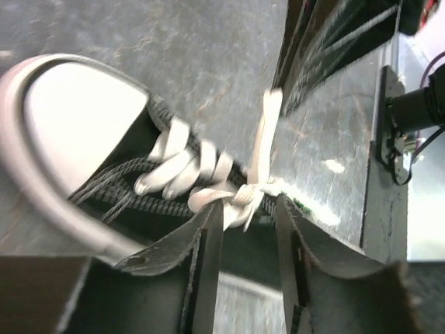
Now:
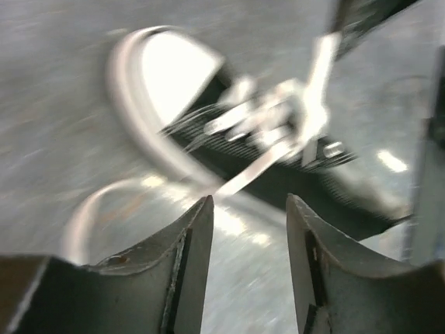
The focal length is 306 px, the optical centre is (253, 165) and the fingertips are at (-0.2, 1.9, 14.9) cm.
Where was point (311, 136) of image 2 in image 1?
[256, 195]
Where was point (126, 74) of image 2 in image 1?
[15, 120]
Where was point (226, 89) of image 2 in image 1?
[160, 135]
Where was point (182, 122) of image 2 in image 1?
[100, 181]
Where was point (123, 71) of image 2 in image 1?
[11, 116]
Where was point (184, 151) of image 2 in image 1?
[103, 217]
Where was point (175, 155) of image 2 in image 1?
[91, 222]
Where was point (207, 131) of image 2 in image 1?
[136, 189]
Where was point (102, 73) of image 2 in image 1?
out of view
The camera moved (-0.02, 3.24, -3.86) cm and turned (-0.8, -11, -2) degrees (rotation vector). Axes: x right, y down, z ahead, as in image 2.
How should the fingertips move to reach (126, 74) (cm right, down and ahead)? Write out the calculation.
Match in image 1: (15, 120)
Lens distortion: small
With the camera's turn undone = (15, 120) rotated by (0.8, 11, 2) degrees = (99, 115)
Shift in y = 115 − 74 = 41 px
Pixels from centre = 115 − 165 = -50 px
Depth = (focal length × move down − pixels from centre × move ahead) ÷ shift = (306 × 3.24 − (-50) × (-3.86)) ÷ 41 = (991.44 − 193) ÷ 41 = 798.44 ÷ 41 = 19.5 cm
Right of the camera = (x − centre x) × depth ÷ focal length = (126 − 253) × 19.5 ÷ 306 = -8.1 cm
Down from the camera = (y − centre y) × depth ÷ focal length = (74 − 165) × 19.5 ÷ 306 = -5.8 cm
Offset = (right, down, depth) − fingertips = (-8.1, -5.8, 19.5) − (-0.2, 1.9, 14.9) = (-7.9, -7.7, 4.6) cm
Between the fingers? no
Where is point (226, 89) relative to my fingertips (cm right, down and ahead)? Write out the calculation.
Match in image 1: (160, 135)
Lens distortion: small
With the camera's turn undone = (160, 135) rotated by (0.8, 11, 2) degrees = (222, 130)
Shift in y = 130 − 89 = 41 px
Pixels from centre = 130 − 165 = -35 px
Depth = (focal length × move down − pixels from centre × move ahead) ÷ shift = (306 × 3.24 − (-35) × (-3.86)) ÷ 41 = (991.44 − 135.1) ÷ 41 = 856.34 ÷ 41 = 20.9 cm
Right of the camera = (x − centre x) × depth ÷ focal length = (226 − 253) × 20.9 ÷ 306 = -1.8 cm
Down from the camera = (y − centre y) × depth ÷ focal length = (89 − 165) × 20.9 ÷ 306 = -5.2 cm
Offset = (right, down, depth) − fingertips = (-1.8, -5.2, 20.9) − (-0.2, 1.9, 14.9) = (-1.6, -7.1, 6.0) cm
Between the fingers? no
